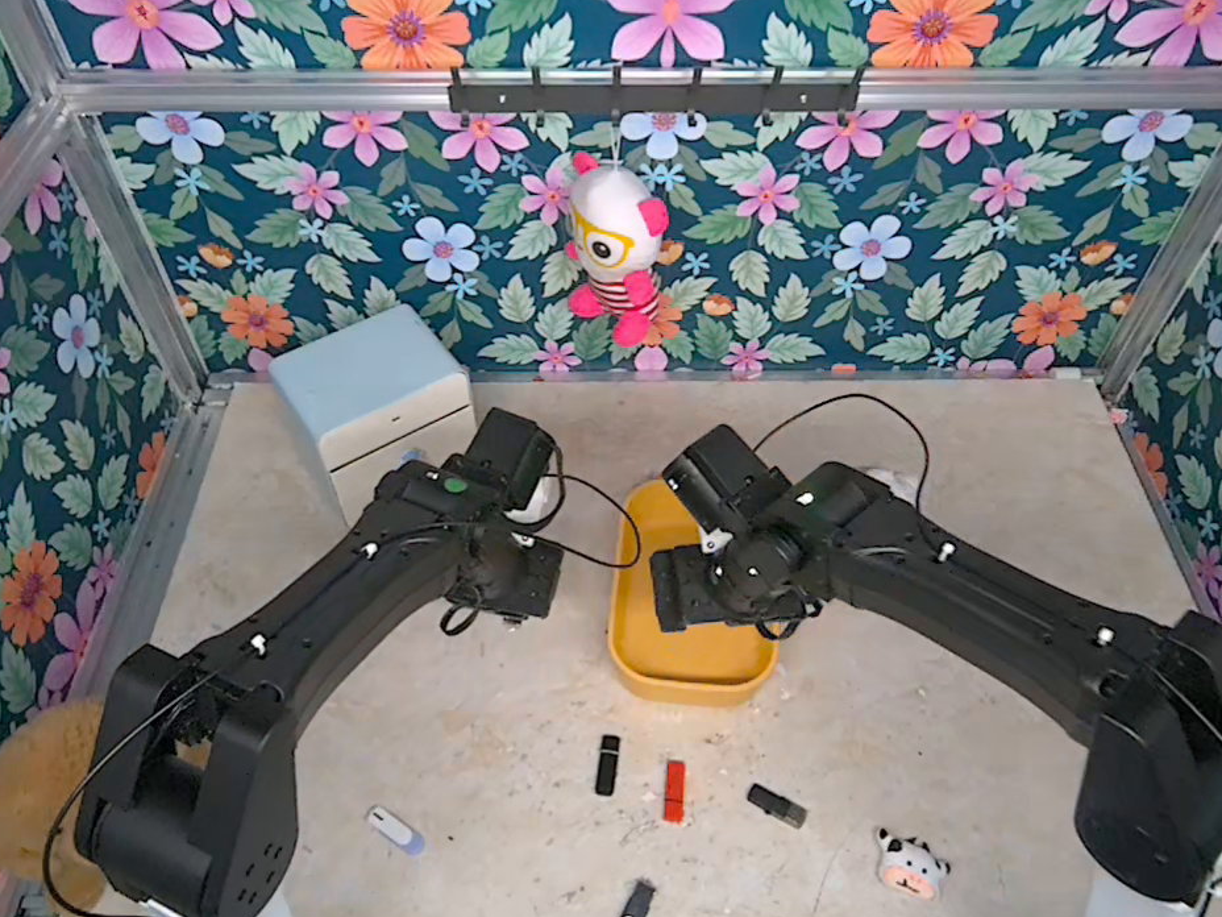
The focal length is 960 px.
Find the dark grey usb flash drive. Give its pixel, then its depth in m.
(767, 800), 0.886 m
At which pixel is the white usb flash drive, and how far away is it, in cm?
(386, 822), 87.2 cm
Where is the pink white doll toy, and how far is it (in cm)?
(619, 232), 99.1 cm
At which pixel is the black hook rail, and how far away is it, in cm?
(536, 95), 93.6 cm
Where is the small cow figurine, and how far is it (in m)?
(913, 868), 0.826 m
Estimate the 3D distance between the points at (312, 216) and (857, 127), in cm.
60.5
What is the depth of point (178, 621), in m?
1.012
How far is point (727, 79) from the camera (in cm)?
95.3
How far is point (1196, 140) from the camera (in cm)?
101.3
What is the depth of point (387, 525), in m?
0.607
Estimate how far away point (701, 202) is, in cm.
108.3
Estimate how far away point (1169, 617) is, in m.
1.015
